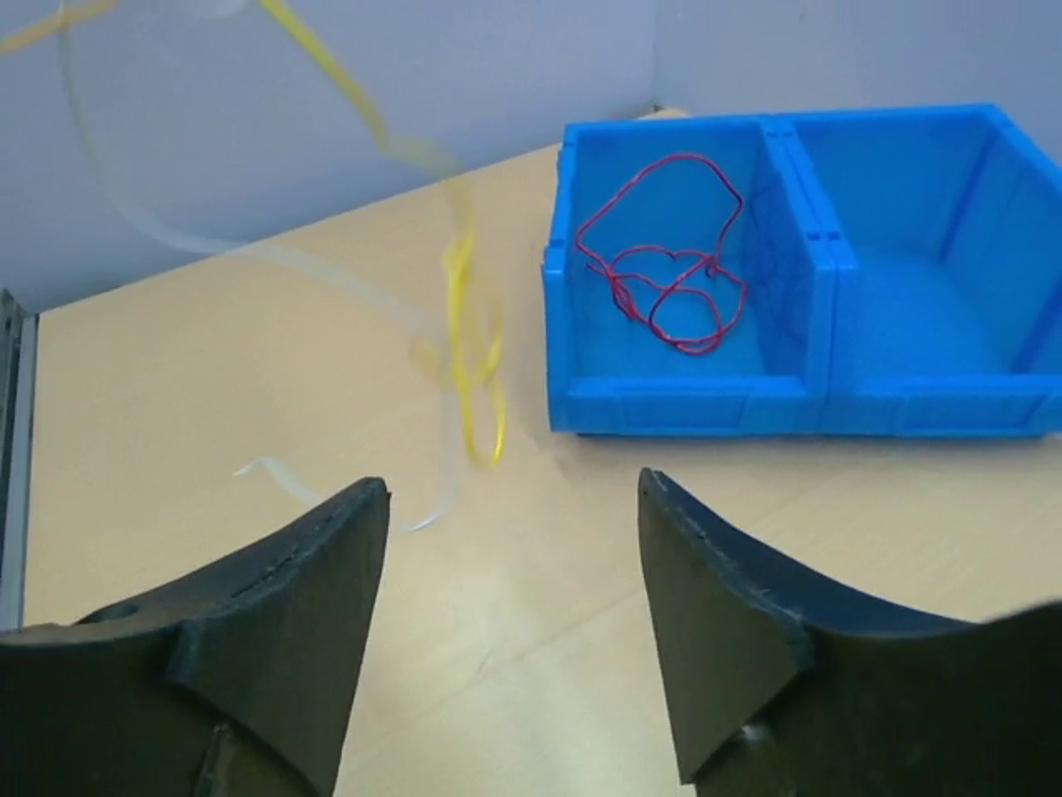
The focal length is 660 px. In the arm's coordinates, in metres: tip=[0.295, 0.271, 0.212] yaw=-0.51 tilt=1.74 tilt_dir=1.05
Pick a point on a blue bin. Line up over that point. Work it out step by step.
Blue bin: pixel (697, 402)
Going straight down, the gripper lands at: (557, 795)
Offset right in the image: about 0.086 m
Offset up in the image: about 0.173 m
Image right, in the arm's axes = (cos(yaw), sin(yaw)) = (cos(-0.51), sin(-0.51)) = (0.873, -0.488)
Image up, in the arm's axes = (-sin(yaw), cos(yaw)) = (0.488, 0.873)
Move = offset right * image right + offset up * image up = 0.086 * (0.873, -0.488) + 0.173 * (0.488, 0.873) = (0.160, 0.109) m
Goal = tip + move = (0.295, 0.271) + (0.160, 0.109) = (0.455, 0.380) m
Length of the move = sqrt(0.160^2 + 0.109^2) = 0.194 m
Lined up already (within 0.02 m)? 0.194 >= 0.02, so no
